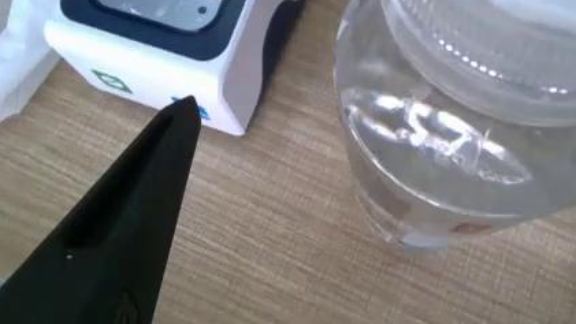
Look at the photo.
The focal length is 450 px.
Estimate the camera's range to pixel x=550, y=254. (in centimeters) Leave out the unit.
20.8

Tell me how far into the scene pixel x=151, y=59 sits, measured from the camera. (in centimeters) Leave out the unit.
20.0

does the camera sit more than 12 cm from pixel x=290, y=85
yes

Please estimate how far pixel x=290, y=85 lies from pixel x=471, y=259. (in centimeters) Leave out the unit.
13.2

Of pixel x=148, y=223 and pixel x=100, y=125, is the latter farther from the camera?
yes

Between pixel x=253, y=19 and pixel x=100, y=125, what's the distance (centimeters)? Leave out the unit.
11.3

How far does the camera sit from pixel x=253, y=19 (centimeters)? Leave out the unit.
20.3

